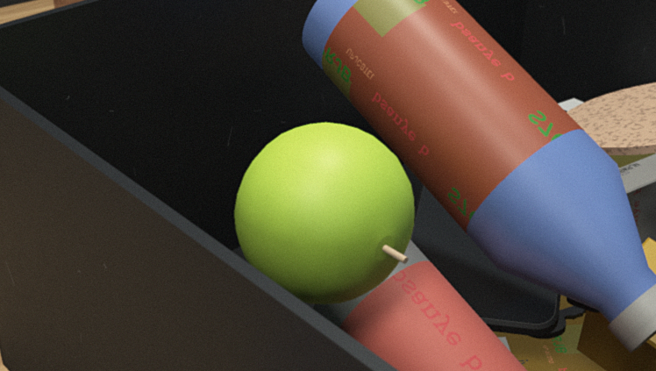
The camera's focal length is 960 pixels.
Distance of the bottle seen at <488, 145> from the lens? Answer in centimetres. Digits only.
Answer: 37.8
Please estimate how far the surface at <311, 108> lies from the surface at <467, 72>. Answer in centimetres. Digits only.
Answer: 16.7
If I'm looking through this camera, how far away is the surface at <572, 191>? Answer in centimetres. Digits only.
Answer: 36.7
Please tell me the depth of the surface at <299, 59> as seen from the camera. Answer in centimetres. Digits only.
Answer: 52.0
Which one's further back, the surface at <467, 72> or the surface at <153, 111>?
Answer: surface at <153, 111>
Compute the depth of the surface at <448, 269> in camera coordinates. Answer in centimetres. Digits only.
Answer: 45.3
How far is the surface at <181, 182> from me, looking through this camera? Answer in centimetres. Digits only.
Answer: 49.7
